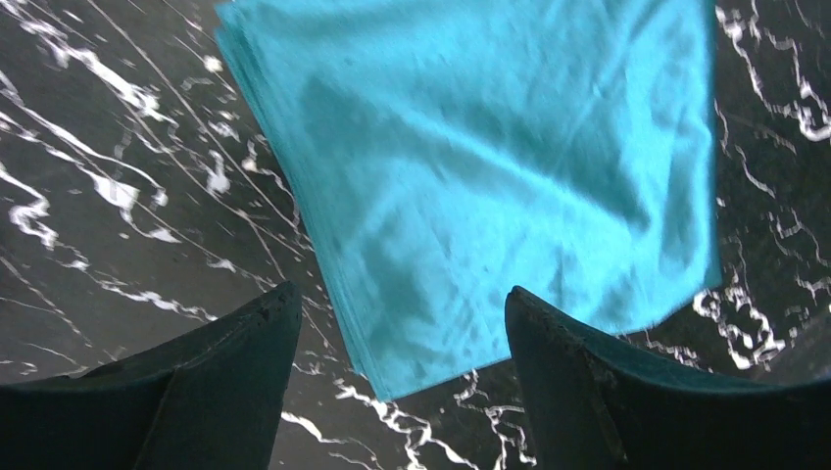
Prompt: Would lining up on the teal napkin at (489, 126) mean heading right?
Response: Yes

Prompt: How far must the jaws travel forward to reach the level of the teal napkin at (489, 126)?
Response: Around 11.1 centimetres forward.

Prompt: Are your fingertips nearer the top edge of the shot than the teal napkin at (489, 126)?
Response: No.

